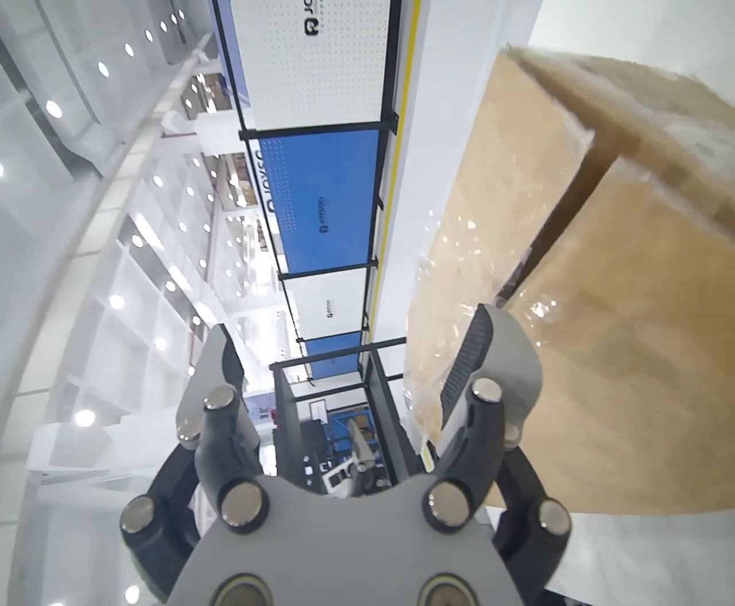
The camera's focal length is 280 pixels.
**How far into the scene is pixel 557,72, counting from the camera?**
around 0.4 ft

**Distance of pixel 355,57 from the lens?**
around 5.6 ft

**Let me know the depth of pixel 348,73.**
around 5.9 ft

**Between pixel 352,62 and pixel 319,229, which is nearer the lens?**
pixel 352,62

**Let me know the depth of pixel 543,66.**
around 0.4 ft

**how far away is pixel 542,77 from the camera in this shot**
around 0.4 ft

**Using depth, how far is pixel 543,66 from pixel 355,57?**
around 7.3 ft

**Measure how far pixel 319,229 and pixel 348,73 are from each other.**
around 4.0 ft

